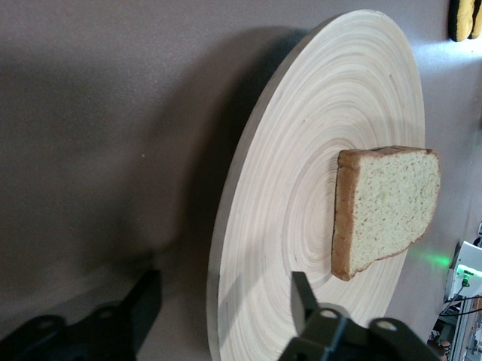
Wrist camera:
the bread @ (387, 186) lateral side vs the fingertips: Right.
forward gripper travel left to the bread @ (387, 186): 0.107 metres.
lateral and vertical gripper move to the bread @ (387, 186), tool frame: Right by 0.142 metres and up by 0.051 metres.
